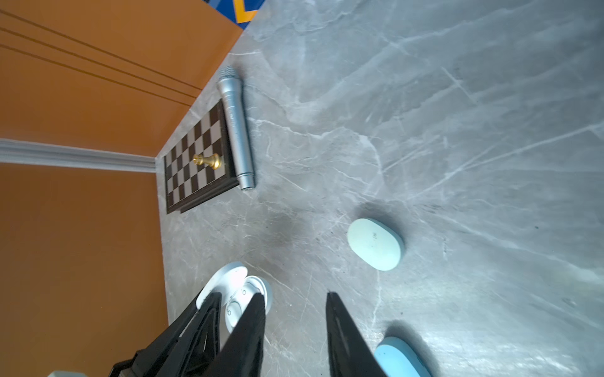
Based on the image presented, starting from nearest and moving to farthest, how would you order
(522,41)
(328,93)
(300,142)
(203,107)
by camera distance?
(522,41) < (328,93) < (300,142) < (203,107)

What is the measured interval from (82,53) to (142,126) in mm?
245

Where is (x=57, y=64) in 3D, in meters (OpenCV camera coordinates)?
(-0.488, -0.226, 0.434)

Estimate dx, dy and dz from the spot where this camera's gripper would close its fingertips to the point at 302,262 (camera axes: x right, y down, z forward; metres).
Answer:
(0.012, 0.061, 0.221)

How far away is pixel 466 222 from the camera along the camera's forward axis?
0.640ft

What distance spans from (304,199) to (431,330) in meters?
0.198

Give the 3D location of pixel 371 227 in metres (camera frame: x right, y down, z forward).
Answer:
(0.082, 0.045, 0.226)

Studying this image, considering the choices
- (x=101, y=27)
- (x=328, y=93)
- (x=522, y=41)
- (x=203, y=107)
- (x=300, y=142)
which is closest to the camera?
(x=522, y=41)

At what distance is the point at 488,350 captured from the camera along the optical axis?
0.182m

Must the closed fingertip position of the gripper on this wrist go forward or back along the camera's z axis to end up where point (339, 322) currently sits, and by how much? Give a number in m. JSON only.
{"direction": "back", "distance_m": 0.021}

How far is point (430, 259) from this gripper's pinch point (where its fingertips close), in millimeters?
182

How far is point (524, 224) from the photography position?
0.172 m

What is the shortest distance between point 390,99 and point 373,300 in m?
0.220

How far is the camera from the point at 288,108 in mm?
350

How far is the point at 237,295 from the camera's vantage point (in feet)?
0.721

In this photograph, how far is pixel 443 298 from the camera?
20.4 cm

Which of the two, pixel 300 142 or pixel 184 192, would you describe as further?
pixel 184 192

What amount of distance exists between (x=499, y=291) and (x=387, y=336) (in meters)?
0.116

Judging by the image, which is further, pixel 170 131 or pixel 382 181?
pixel 170 131

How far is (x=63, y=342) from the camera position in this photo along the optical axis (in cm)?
52.5

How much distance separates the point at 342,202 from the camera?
0.278m

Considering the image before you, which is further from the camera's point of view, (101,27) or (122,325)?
(122,325)

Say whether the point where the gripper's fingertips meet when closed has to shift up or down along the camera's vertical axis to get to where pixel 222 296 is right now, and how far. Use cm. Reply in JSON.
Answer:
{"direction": "down", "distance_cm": 6.1}

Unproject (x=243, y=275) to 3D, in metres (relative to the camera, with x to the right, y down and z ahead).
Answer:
(-0.054, 0.093, 0.224)

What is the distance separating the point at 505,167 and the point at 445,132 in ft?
0.178

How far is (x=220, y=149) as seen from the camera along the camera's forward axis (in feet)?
1.353

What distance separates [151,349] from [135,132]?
2.200ft
